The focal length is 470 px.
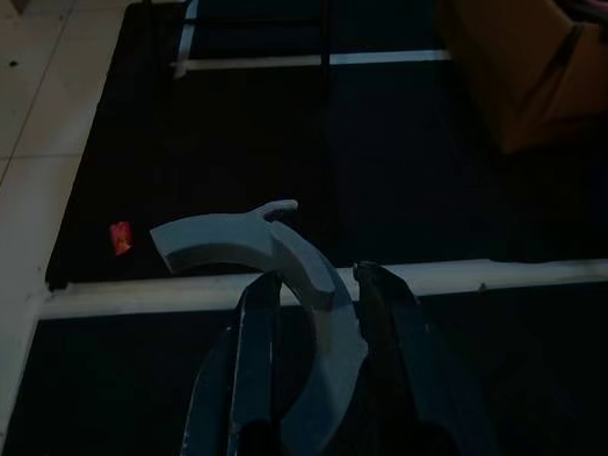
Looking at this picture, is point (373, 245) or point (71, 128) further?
point (71, 128)

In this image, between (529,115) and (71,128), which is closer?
(529,115)

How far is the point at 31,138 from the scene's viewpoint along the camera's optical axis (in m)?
1.075

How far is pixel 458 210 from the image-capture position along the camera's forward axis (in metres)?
0.880

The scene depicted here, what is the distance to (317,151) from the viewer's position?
0.990 m

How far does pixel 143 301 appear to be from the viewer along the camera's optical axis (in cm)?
83.9

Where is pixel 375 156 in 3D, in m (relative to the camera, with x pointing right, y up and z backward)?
(0.145, 0.147, -0.969)

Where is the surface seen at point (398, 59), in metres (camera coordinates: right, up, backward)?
(0.224, 0.401, -1.125)

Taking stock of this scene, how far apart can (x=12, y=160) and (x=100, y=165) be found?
221 millimetres

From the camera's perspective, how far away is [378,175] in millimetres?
942

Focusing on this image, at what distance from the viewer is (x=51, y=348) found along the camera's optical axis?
0.812 meters

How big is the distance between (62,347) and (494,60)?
918 millimetres

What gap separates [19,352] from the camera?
32.36 inches

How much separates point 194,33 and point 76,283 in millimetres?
741

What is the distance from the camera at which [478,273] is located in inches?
31.65

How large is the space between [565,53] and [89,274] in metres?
0.884

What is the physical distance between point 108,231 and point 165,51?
0.543 m

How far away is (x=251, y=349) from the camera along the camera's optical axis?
0.075 meters

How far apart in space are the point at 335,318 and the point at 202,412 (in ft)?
0.098

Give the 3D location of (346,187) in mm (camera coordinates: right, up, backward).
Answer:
(82, 80, -933)
